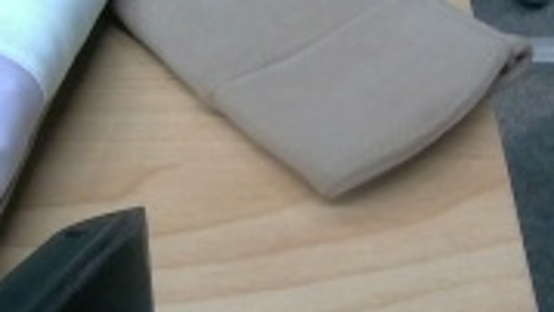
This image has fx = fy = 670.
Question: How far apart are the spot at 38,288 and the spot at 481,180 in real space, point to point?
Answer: The direct distance between the spot at 38,288 and the spot at 481,180 works out to 12.3 cm.

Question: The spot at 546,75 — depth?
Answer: The distance from the camera to the spot at 546,75 is 126.5 cm.

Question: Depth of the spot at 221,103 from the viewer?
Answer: Relative to the camera, the spot at 221,103 sits at a depth of 19.2 cm.

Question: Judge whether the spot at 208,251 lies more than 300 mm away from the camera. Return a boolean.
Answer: false

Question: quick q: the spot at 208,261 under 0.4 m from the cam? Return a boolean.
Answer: true

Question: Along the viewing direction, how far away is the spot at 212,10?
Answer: The z-distance from the camera to the spot at 212,10 is 22.3 cm.

